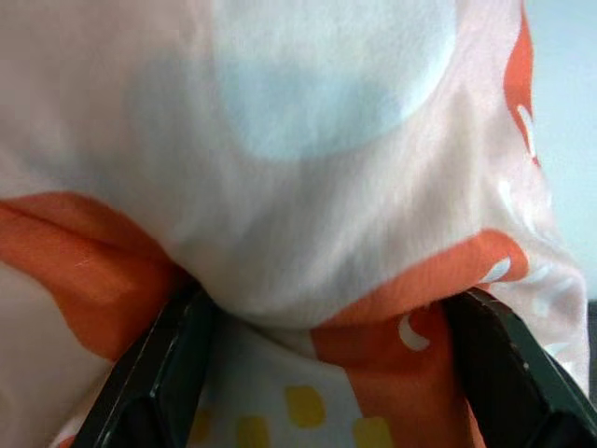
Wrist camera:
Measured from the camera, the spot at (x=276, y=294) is 7 centimetres away.
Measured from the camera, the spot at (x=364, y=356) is 8 centimetres away.
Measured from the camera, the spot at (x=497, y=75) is 9 centimetres away.
